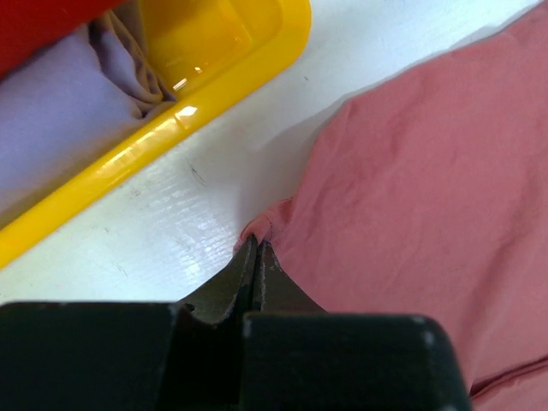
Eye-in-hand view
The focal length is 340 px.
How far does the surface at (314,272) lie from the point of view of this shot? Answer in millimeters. Approx. 216 mm
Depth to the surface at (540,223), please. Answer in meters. Approx. 0.224 m
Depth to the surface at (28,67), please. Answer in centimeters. Approx. 11.1 cm
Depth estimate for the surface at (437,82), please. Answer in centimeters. Approx. 19.2 cm
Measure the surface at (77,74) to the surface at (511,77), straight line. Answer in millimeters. Approx. 228 mm
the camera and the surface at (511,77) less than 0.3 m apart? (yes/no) Yes
